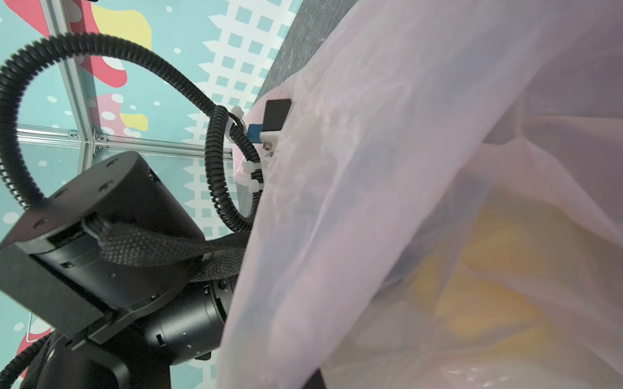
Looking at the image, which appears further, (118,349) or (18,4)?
(18,4)

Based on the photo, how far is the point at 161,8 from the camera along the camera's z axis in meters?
0.494

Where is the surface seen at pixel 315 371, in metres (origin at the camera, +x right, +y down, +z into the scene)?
(0.001, 0.051, 0.080)

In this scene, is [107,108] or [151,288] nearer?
[151,288]

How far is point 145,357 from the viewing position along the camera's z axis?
137 mm

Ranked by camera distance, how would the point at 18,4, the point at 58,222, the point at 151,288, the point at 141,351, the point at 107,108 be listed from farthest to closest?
the point at 107,108
the point at 18,4
the point at 141,351
the point at 151,288
the point at 58,222

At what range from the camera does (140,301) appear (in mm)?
114

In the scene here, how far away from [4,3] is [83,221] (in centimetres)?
65.8

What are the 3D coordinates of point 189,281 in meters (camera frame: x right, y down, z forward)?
(-0.062, 0.041, 0.127)

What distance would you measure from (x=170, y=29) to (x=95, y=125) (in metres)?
0.387

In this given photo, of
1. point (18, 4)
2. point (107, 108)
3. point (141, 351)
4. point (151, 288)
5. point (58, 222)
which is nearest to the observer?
point (58, 222)

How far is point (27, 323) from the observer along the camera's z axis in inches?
20.91

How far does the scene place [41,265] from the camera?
0.311ft

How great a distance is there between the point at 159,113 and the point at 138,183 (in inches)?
29.30

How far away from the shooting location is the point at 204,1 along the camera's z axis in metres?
0.502

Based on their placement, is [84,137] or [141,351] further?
[84,137]

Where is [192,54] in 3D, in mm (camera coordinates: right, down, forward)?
(-285, -311, 593)

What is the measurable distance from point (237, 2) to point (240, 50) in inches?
4.18

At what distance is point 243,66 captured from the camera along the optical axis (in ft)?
2.149

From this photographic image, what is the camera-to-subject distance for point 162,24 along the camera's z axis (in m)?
0.519

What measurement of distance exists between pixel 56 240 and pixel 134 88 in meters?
0.705

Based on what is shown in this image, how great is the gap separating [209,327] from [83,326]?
57mm

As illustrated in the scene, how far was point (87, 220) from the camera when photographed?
93mm
